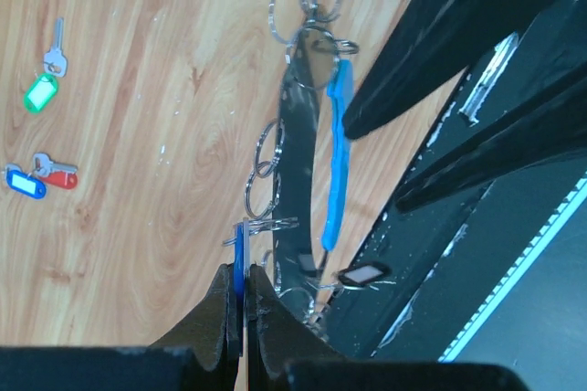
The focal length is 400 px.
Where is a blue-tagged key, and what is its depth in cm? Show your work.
Position in the image: (22, 183)
Endpoints: (5, 171), (44, 196)
Size in pixels = √((44 - 5)² + (196 - 171)²) = 46 px
Real size ≈ 5.0 cm
Depth = focal length · real size / size in pixels = 400 · 5.0 / 46 = 43.5 cm
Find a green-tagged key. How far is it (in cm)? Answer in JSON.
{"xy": [44, 89], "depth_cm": 39.1}
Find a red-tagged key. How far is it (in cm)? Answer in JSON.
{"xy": [60, 178], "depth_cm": 41.8}
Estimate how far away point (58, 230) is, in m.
0.44
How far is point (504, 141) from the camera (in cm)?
7.2
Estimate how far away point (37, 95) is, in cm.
39.4
